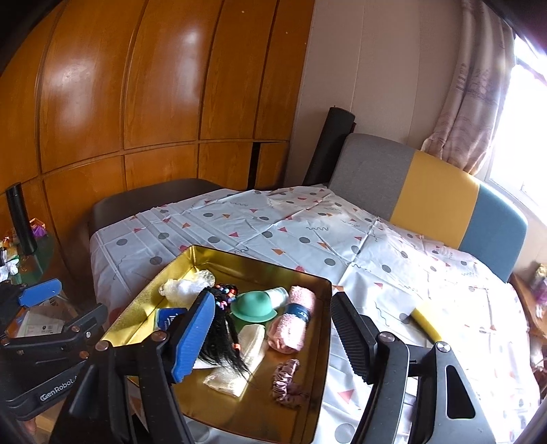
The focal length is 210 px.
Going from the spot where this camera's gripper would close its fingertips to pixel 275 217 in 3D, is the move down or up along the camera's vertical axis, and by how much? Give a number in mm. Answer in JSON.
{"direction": "up", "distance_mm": 104}

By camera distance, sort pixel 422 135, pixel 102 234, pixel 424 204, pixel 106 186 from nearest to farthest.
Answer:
1. pixel 102 234
2. pixel 106 186
3. pixel 424 204
4. pixel 422 135

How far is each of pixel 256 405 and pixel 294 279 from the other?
22.5cm

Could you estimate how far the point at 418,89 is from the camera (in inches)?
29.84

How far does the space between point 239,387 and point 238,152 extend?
1189 mm

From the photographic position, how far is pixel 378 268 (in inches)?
19.82

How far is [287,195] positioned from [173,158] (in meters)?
0.57

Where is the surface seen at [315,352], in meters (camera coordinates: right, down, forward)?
(0.066, 0.172, 0.279)

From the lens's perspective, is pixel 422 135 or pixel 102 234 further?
pixel 422 135

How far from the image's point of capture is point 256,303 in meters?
0.30

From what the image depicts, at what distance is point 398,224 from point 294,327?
0.84 m

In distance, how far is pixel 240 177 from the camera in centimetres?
126.2

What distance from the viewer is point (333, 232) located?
609 mm

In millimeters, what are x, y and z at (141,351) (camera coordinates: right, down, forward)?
(-50, 43, 60)

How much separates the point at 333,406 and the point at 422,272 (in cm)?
51.0

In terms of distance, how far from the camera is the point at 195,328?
3.35 inches

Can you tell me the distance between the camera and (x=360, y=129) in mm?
1107

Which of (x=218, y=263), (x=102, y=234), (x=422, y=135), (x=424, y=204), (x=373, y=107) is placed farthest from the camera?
(x=373, y=107)

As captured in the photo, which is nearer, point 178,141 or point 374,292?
point 374,292

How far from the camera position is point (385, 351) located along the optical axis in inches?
2.49

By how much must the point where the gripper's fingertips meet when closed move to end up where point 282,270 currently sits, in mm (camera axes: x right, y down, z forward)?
(18, 20, 243)

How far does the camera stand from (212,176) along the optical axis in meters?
1.10

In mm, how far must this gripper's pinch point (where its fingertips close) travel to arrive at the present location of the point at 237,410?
191

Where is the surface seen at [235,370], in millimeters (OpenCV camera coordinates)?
(-43, 154, 209)

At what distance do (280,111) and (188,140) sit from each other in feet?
2.30

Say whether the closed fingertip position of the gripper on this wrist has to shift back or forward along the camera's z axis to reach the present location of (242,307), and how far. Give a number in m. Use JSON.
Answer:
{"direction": "forward", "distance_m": 0.170}

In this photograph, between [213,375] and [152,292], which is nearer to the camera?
[213,375]
